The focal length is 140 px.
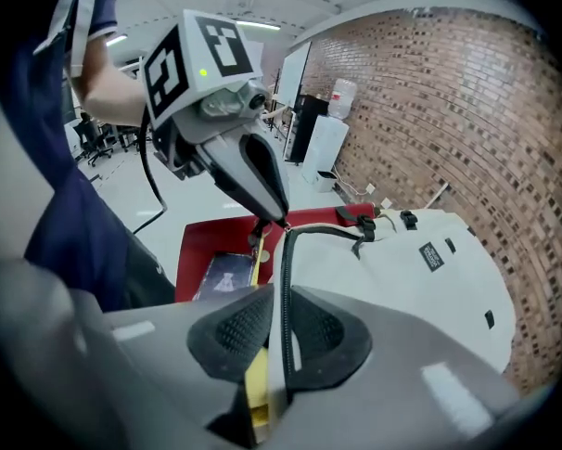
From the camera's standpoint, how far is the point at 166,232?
1.033 metres

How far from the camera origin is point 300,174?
195.6cm

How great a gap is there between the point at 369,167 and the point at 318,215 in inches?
57.45

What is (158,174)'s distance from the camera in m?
1.459

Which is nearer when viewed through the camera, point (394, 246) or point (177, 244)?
point (394, 246)

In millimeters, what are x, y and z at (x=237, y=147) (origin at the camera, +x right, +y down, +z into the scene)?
(-38, -67, 108)

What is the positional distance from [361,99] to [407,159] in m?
0.916

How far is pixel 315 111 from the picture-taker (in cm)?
160.2

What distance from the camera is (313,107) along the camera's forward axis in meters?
1.555

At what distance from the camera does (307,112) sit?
5.283ft

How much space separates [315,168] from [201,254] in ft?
5.766

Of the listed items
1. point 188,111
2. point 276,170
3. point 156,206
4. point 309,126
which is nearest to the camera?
point 188,111

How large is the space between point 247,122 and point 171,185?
6.007ft

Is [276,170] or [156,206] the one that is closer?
[276,170]

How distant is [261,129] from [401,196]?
1.422 m

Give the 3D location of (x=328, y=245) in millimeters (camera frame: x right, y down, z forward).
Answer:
(67, 29, 190)

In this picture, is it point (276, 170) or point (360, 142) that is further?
point (360, 142)

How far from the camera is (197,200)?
1.291 meters

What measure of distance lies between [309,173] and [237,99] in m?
1.871

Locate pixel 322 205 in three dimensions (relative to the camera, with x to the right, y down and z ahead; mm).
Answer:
(494, -231, 1618)

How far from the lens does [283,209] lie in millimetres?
152

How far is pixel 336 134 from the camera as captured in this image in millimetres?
1334

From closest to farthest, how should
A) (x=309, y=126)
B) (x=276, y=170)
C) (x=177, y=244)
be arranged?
1. (x=276, y=170)
2. (x=177, y=244)
3. (x=309, y=126)
